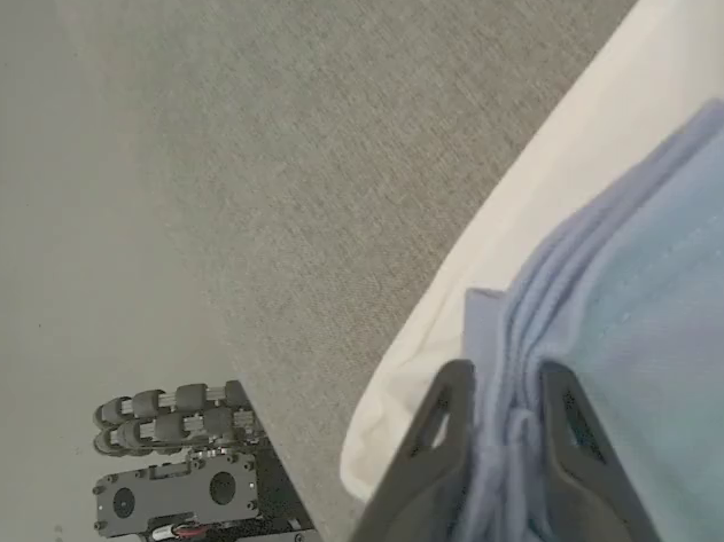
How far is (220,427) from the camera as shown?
468 mm

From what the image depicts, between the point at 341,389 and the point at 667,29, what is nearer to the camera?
the point at 667,29

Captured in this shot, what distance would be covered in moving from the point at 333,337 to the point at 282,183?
2.19 inches

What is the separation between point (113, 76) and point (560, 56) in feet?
0.643

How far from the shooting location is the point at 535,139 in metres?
0.145

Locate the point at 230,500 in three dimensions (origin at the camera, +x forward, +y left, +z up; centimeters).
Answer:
(46.5, 10.3, -18.2)

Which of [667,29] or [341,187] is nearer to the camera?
[667,29]

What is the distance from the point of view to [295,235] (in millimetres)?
196

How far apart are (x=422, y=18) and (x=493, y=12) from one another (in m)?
0.023

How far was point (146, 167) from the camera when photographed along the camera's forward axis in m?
0.250

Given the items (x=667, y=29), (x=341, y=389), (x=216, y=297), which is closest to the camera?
(x=667, y=29)

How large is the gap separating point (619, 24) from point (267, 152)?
0.119m

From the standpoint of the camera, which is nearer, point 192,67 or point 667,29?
point 667,29

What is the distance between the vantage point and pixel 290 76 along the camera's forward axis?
0.205 metres

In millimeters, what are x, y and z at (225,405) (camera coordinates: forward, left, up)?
(475, 106, -108)

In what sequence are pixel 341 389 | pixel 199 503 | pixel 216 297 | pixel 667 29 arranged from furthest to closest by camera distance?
pixel 199 503 → pixel 216 297 → pixel 341 389 → pixel 667 29

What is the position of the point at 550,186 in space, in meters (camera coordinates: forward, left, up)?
(0.141, -0.048, 0.022)

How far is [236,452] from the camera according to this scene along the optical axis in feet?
1.524

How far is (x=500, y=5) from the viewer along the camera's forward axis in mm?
160

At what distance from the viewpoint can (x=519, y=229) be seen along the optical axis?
5.68 inches

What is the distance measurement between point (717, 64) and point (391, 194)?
0.093 m

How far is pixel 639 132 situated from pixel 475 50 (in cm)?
5.5

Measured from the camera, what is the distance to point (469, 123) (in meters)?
0.160
